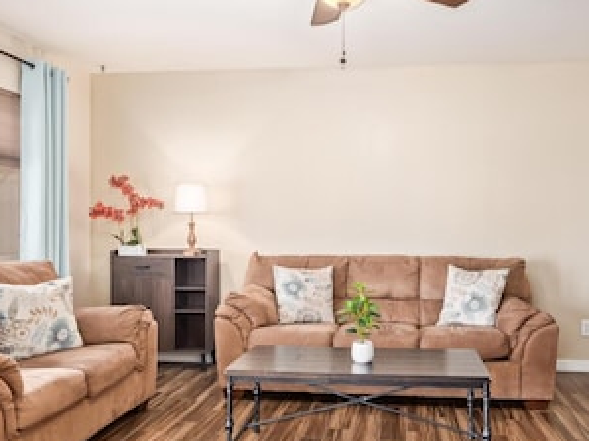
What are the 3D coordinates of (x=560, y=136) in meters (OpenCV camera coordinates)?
(2.20, -0.69, 4.88)

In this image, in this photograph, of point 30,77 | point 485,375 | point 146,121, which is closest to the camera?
point 485,375

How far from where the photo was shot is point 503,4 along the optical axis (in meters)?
3.57

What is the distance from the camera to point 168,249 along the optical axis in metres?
5.43

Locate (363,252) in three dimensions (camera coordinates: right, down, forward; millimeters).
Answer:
(601, 278, 5172)

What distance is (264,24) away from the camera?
405 centimetres

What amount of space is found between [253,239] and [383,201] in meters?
1.18

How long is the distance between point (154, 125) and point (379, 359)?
3269 millimetres

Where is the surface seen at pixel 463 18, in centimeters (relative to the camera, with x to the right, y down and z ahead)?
(109, -129, 383)

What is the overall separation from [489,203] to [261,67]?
88.2 inches

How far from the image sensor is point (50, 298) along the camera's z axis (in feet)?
11.8

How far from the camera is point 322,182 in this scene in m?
5.24

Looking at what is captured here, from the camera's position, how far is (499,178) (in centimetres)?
496

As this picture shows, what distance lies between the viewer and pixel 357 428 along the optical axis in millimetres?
3536

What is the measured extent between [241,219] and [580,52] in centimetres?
305

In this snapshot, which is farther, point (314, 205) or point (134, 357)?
point (314, 205)

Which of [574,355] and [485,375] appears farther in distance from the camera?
[574,355]

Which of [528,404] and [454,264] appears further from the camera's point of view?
[454,264]

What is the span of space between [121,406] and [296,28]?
261 centimetres

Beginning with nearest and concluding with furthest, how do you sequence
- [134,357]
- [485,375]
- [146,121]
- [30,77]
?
[485,375] < [134,357] < [30,77] < [146,121]

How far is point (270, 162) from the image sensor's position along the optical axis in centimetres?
532

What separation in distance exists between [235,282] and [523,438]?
2806 mm

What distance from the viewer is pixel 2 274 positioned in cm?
365
